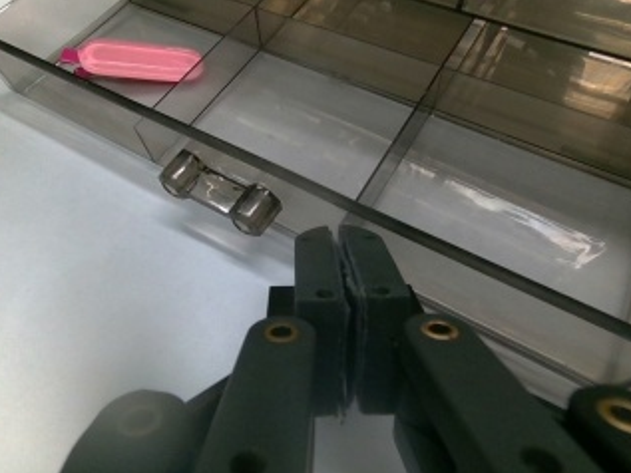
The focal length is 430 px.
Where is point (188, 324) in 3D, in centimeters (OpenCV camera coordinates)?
(-3.5, 2.4, 11.6)

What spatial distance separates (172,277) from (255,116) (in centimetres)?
6.8

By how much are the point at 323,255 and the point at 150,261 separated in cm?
6.6

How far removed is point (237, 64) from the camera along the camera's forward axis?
172mm

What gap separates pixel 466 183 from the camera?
0.456 ft

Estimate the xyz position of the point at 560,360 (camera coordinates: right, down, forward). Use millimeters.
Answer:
(54, 28, 98)

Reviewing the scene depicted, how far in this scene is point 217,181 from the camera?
0.384 ft

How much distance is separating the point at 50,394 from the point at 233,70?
0.422ft

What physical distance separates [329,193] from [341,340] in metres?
0.04

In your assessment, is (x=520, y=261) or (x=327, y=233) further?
(x=520, y=261)

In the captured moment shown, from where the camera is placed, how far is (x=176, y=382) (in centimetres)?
10.8

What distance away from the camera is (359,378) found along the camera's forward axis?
0.07m

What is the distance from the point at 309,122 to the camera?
0.507 feet

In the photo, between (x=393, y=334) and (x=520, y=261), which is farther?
(x=520, y=261)

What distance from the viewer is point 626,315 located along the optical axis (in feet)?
0.38

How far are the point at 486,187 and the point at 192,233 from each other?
0.305 ft

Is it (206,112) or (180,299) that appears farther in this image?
(206,112)

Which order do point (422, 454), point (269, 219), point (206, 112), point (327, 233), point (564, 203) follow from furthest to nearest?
point (206, 112), point (564, 203), point (269, 219), point (327, 233), point (422, 454)

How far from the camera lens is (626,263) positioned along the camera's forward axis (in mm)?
124

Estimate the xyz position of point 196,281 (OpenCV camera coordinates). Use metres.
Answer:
(-0.034, 0.013, 0.123)

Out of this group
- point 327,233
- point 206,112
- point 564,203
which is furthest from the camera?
point 206,112

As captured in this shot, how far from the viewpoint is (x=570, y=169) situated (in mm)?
141

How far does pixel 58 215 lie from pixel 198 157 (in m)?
0.06
